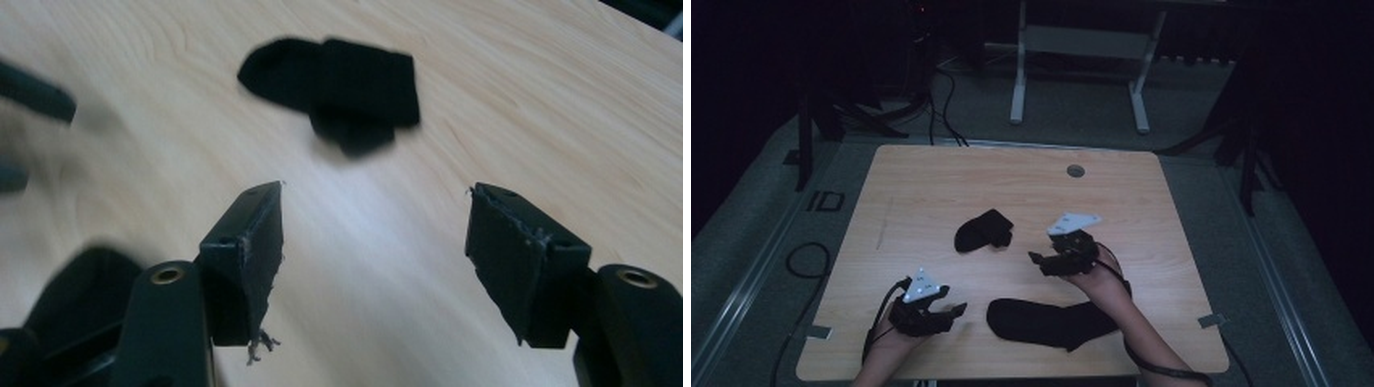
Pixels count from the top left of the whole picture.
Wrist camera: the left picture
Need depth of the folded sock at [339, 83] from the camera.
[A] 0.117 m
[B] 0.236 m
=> B
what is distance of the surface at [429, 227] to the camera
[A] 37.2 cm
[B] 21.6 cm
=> B
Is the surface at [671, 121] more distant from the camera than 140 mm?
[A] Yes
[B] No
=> A
